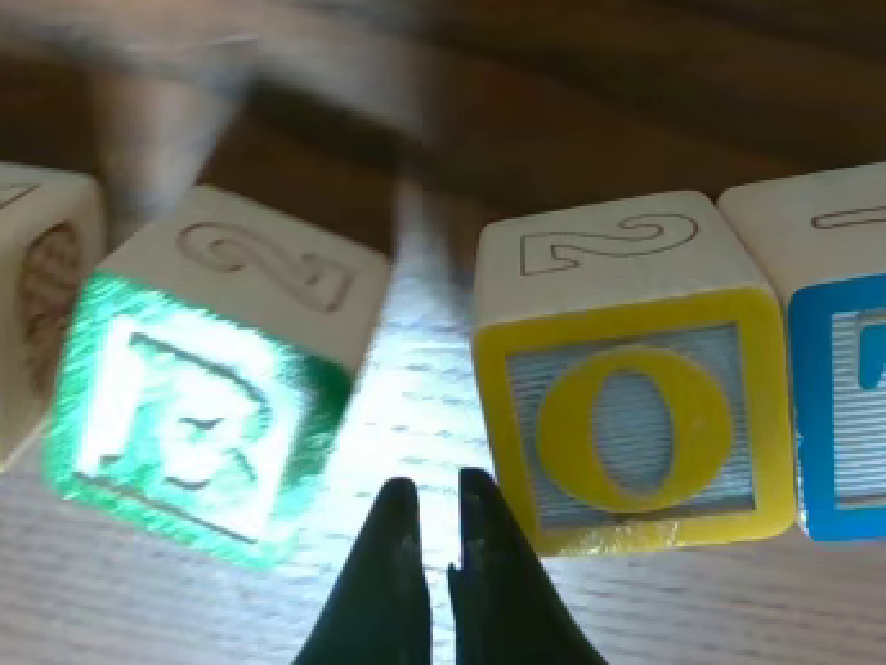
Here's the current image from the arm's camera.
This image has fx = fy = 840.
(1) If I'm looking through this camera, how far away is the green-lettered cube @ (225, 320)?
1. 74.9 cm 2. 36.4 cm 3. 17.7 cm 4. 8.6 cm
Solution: 4.
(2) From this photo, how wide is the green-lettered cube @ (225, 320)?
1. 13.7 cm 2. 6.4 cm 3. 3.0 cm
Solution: 3.
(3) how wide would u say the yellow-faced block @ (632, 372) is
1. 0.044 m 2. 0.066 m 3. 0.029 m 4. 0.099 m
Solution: 3.
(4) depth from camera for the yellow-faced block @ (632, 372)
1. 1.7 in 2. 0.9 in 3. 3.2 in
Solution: 3.
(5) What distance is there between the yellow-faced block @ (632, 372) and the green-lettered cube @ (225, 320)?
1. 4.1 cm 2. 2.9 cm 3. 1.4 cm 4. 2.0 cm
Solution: 1.
